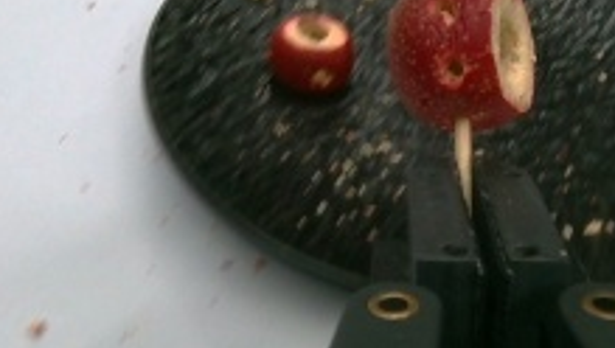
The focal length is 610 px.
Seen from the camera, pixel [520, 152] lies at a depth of 197 millimeters.
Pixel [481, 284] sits 77 millimeters from the camera.
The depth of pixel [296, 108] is 208 millimeters.
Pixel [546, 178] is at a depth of 188 millimeters.
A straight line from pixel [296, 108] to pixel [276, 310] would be 71 millimeters long.
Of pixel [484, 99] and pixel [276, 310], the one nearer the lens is pixel [484, 99].
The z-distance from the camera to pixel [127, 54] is 242 millimeters.
